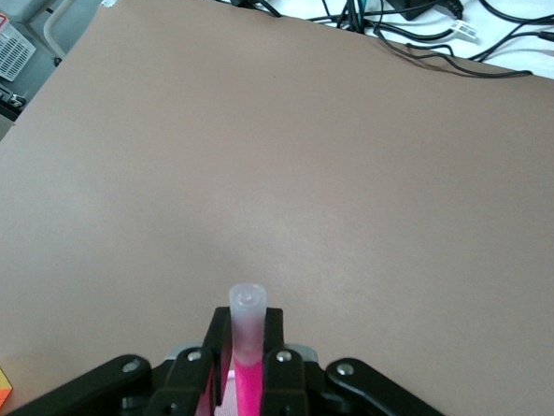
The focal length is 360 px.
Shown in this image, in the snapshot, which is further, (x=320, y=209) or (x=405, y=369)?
(x=320, y=209)

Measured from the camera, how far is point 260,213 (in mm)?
413

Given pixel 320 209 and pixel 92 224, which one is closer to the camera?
pixel 320 209

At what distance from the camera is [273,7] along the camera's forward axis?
50.9cm

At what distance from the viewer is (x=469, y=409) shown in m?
0.285

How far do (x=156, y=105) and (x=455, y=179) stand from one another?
16.58 inches

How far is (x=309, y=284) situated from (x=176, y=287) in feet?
0.529

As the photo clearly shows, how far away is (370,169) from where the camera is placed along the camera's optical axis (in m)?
0.384

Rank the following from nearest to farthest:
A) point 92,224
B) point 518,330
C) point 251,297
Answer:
1. point 251,297
2. point 518,330
3. point 92,224

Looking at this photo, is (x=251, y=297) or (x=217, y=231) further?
(x=217, y=231)

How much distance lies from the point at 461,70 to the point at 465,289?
0.733 feet

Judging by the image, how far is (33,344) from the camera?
0.470 meters

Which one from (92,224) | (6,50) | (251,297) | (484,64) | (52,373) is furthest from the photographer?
(6,50)

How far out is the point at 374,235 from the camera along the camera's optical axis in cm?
35.8

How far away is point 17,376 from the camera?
0.462 meters

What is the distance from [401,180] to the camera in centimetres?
36.7

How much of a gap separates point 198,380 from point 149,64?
58.4cm

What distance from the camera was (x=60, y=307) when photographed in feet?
1.559

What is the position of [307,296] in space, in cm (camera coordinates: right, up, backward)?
(3.1, -8.8, -36.2)

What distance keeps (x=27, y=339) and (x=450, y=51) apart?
0.636 meters

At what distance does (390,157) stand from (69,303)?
44.1 cm

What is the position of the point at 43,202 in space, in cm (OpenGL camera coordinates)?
(-36.8, 0.9, -56.1)

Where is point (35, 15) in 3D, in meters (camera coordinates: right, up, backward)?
(-1.132, 0.900, -1.660)
